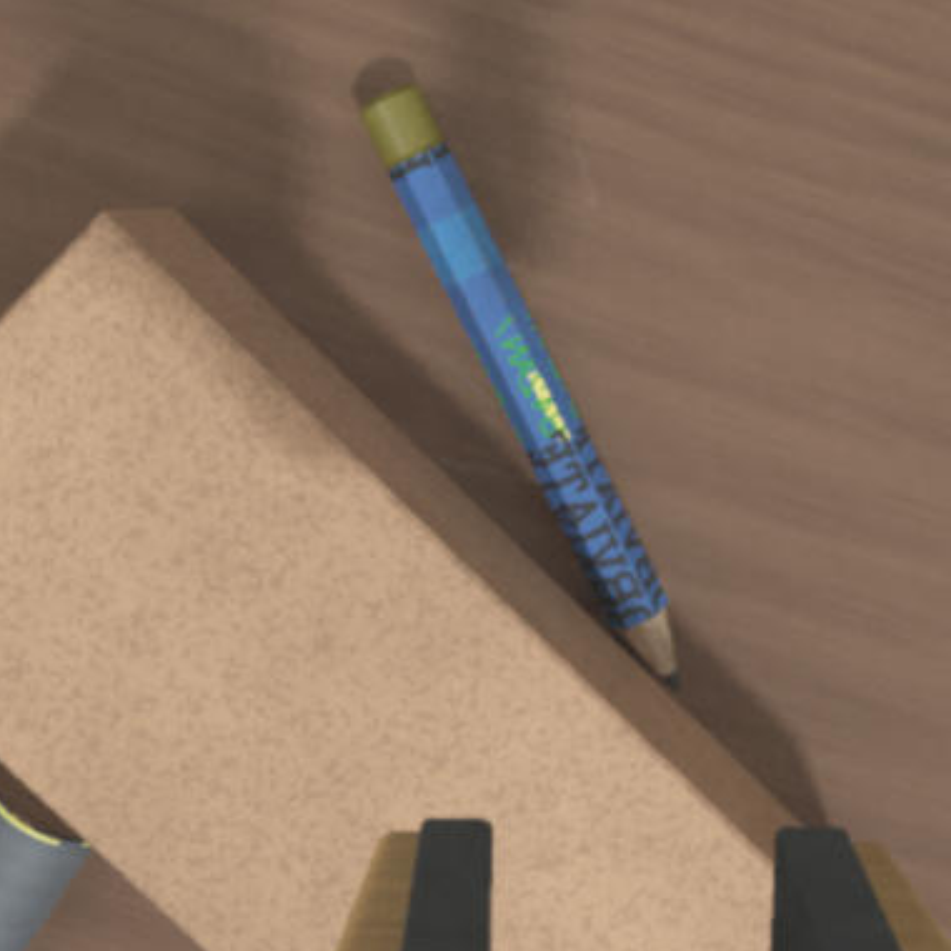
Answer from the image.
- TCP lateral offset to the box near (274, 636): Left 4cm
- TCP lateral offset to the pencil: Left 1cm
- TCP lateral offset to pixel (138, 36): Left 7cm
- remaining fingertip advance to the pencil: 10cm
- fingertip approach offset of the box: 7cm
- the pencil vertical misalignment, end effector frame: Up 4cm
- in-hand camera vertical offset from the gripper's centerline to pixel (138, 36): Up 9cm
